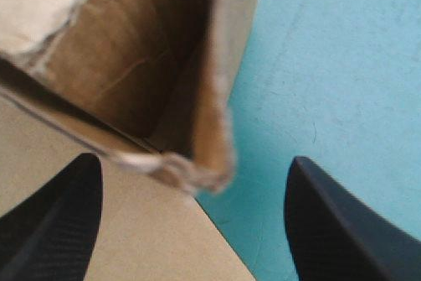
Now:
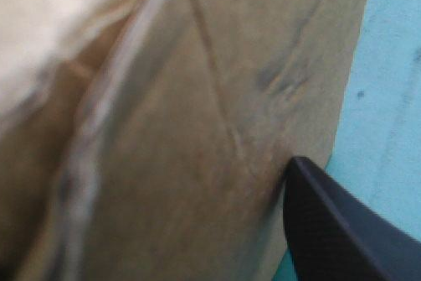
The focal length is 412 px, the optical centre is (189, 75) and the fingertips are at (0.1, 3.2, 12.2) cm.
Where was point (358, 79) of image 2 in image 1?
out of view
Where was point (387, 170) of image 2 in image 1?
[293, 35]
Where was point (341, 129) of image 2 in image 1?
[263, 2]
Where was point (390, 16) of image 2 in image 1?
out of view
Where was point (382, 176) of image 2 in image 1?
[288, 39]
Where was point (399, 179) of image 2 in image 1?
[301, 41]
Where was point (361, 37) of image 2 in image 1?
out of view
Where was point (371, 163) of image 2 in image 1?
[282, 29]
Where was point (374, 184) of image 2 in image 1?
[282, 45]
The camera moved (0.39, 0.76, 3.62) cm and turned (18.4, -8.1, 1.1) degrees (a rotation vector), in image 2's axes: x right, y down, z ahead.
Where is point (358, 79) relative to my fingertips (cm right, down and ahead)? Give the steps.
Match in image 1: out of view, so can't triangulate
Depth by eye ≈ 22.3 cm
Right of the camera = (x - centre x) × depth / focal length = (358 - 189) × 22.3 / 412 = 9.1 cm
Down from the camera = (y - centre y) × depth / focal length = (79 - 75) × 22.3 / 412 = 0.2 cm
Offset = (right, down, depth) - fingertips = (9.1, 0.2, 22.3) - (0.1, 3.2, 12.2) = (9.0, -3.0, 10.1) cm
Would the fingertips close on that exact spot? no
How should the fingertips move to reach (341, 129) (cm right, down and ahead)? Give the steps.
Match in image 1: (263, 2)
Lens distortion: small
With the camera's turn undone = (263, 2) rotated by (-18.4, 8.1, -1.1) degrees = (325, 133)
Shift in x = 325 - 341 = -16 px
Pixels from centre = 325 - 189 = 136 px
Depth = (focal length × move right - pixels from centre × move ahead) / shift = (412 × 0.39 - 136 × 3.62) / (-16) = (160.68 - 492.32) / (-16) = -331.64 / (-16) = 20.7 cm
Right of the camera = (x - centre x) × depth / focal length = (341 - 189) × 20.7 / 412 = 7.6 cm
Down from the camera = (y - centre y) × depth / focal length = (129 - 75) × 20.7 / 412 = 2.7 cm
Offset = (right, down, depth) - fingertips = (7.6, 2.7, 20.7) - (0.1, 3.2, 12.2) = (7.5, -0.5, 8.5) cm
Would the fingertips close on that exact spot? no
